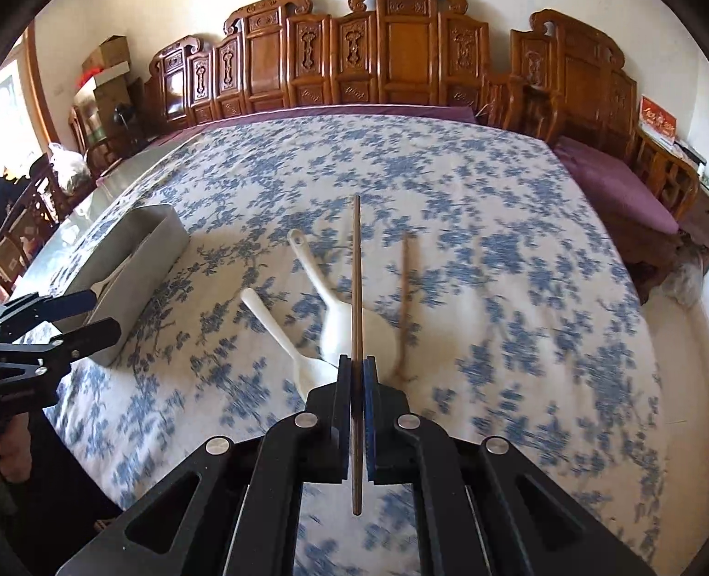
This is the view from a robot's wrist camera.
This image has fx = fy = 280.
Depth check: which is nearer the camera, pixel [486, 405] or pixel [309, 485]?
pixel [309, 485]

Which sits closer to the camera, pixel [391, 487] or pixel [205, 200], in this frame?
Pixel [391, 487], by the look of it.

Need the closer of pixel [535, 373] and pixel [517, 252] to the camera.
The nearer one is pixel [535, 373].

